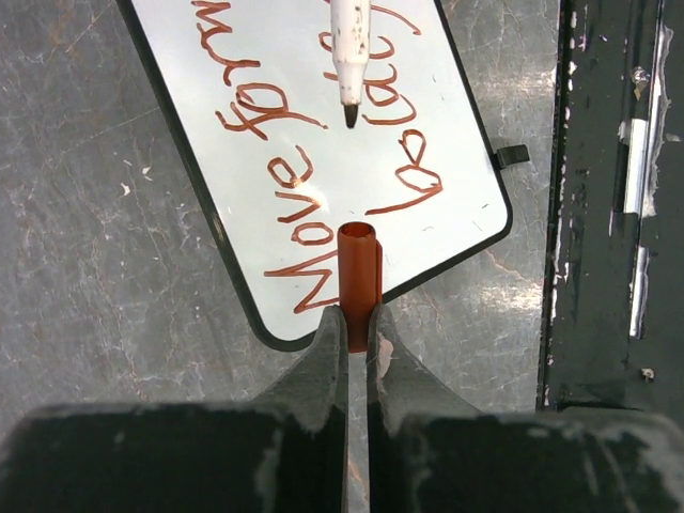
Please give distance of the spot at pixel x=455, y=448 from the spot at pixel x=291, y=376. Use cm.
6.2 cm
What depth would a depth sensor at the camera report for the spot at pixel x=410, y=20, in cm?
30.5 cm
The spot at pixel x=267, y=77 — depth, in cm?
24.8 cm
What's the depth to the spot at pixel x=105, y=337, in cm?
42.8 cm
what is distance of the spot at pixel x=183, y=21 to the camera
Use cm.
22.8 cm
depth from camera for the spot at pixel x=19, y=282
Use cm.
43.4 cm
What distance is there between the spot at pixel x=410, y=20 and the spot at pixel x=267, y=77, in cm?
12.0 cm
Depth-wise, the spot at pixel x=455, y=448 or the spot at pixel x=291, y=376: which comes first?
the spot at pixel x=455, y=448
